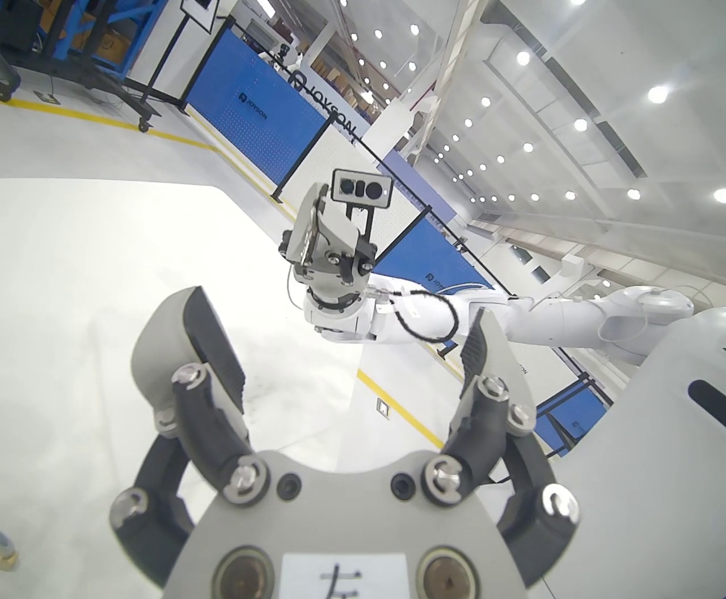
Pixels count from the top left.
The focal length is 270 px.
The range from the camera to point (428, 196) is 5.15 meters.
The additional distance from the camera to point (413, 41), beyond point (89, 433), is 4.49 meters.
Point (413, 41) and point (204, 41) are 3.95 meters apart.
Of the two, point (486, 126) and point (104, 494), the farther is point (486, 126).
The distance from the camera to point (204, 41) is 2.65 meters.
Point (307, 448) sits 0.39 meters from the camera.
